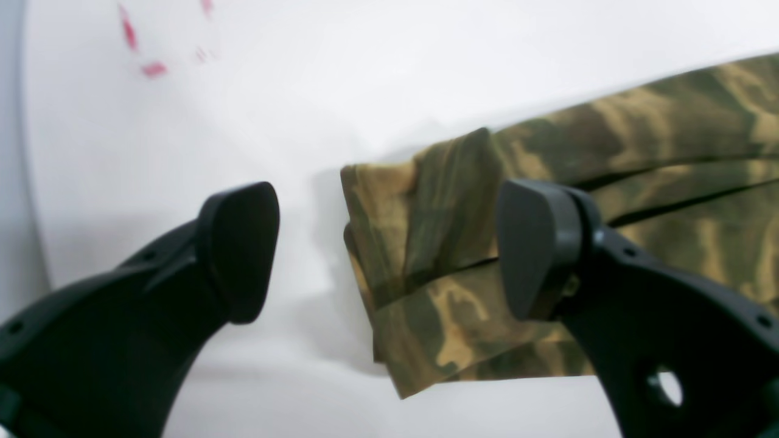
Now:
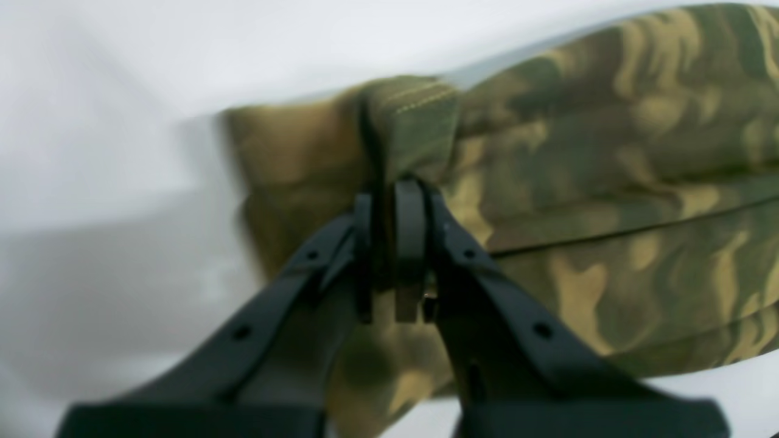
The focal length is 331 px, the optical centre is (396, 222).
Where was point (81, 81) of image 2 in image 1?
[249, 150]
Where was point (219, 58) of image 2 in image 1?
[330, 134]
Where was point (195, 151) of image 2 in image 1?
[311, 191]
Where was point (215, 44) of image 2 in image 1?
[329, 126]
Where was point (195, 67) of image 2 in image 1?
[316, 140]
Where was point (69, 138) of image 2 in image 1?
[238, 184]
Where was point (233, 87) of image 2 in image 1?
[337, 151]
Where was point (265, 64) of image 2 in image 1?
[357, 136]
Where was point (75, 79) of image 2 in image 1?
[246, 149]
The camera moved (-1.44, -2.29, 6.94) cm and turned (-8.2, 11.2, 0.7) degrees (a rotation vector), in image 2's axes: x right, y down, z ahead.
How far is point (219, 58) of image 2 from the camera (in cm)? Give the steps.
Same point in image 1: (330, 134)
Lens distortion: small
With the camera's turn undone = (330, 134) rotated by (8.2, -11.2, -0.7) degrees = (252, 75)
Parallax in x = 252 - 219 = 33 px
Pixels from centre = 252 - 396 = -144 px
Depth = (focal length · move right - pixels from centre · move ahead) / parallax = (331 · (-1.44) - (-144) · 6.94) / 33 = (-476.64 - (-999.36)) / 33 = 522.72 / 33 = 15.8 cm
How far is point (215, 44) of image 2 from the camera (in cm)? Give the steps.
Same point in image 1: (329, 126)
Lens distortion: small
With the camera's turn undone = (329, 126) rotated by (8.2, -11.2, -0.7) degrees = (250, 65)
Parallax in x = 250 - 215 = 35 px
Pixels from centre = 250 - 396 = -146 px
Depth = (focal length · move right - pixels from centre · move ahead) / parallax = (331 · (-1.44) - (-146) · 6.94) / 35 = (-476.64 - (-1013.24)) / 35 = 536.6 / 35 = 15.3 cm
